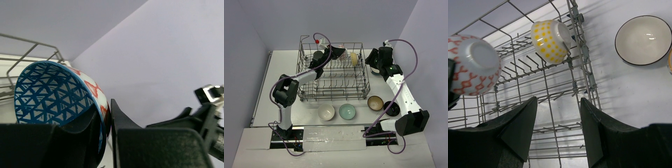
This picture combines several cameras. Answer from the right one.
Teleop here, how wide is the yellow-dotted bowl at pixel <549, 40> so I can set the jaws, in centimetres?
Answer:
Best guess: 9.2 centimetres.
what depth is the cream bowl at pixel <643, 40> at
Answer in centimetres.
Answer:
About 34.0 centimetres from the camera.
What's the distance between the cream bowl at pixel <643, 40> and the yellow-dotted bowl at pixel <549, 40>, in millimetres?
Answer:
approx 234 millimetres
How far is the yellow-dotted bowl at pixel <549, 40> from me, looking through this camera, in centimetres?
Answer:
The camera is 31.0 centimetres from the yellow-dotted bowl at pixel <549, 40>.
